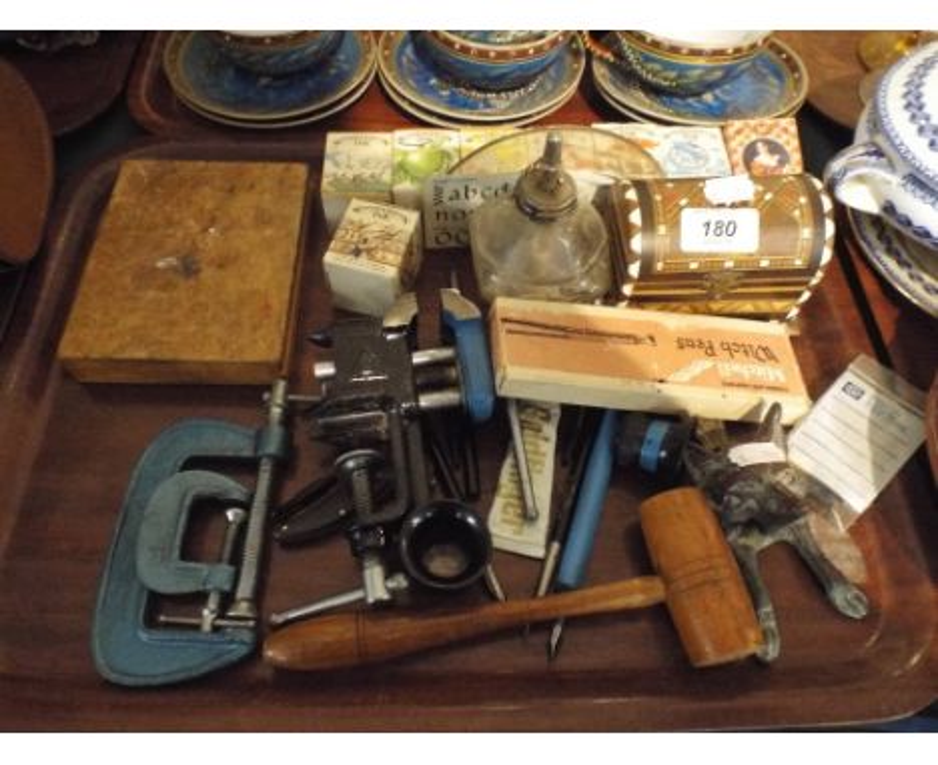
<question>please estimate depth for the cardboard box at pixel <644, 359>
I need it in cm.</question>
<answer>Approximately 60.5 centimetres.</answer>
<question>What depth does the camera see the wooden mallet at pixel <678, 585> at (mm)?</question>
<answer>Approximately 550 millimetres.</answer>
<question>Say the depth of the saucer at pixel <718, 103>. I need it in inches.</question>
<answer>Approximately 29.5 inches.</answer>
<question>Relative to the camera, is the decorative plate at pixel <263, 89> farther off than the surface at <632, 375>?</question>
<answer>Yep.</answer>
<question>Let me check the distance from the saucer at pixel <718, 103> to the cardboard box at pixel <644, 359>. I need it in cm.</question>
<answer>Approximately 23.8 centimetres.</answer>
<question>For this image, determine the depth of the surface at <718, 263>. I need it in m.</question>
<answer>Approximately 0.613 metres.</answer>
